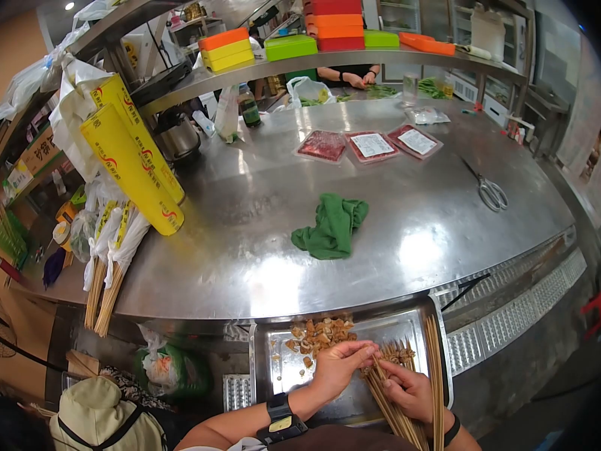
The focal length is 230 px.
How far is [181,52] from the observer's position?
2290 millimetres

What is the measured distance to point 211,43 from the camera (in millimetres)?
402

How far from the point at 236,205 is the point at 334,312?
352 mm

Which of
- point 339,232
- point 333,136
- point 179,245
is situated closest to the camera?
point 339,232

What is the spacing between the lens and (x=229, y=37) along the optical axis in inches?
15.89

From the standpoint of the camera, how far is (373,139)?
2.117 ft

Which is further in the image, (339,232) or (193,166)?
(193,166)

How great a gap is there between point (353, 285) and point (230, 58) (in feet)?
1.994

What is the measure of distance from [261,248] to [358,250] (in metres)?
0.201

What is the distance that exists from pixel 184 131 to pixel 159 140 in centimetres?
9.8

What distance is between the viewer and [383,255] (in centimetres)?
43.1

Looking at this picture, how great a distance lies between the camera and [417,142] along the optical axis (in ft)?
2.019

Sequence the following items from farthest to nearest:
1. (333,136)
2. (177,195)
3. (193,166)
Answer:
1. (193,166)
2. (333,136)
3. (177,195)

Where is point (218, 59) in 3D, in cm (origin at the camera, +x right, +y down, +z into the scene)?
(-20.3, -42.5, 45.2)

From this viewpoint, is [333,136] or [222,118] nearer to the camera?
[333,136]

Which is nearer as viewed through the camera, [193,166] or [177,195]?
[177,195]

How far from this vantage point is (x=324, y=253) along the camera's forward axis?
1.468ft

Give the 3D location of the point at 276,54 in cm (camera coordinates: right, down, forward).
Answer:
(-4.7, -38.5, 41.5)

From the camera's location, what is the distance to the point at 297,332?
0.444 metres

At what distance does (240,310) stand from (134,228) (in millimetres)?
374

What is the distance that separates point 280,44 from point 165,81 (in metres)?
0.305

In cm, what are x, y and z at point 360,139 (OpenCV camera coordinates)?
(18.5, -25.6, 64.9)

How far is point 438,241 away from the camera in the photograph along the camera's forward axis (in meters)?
0.425
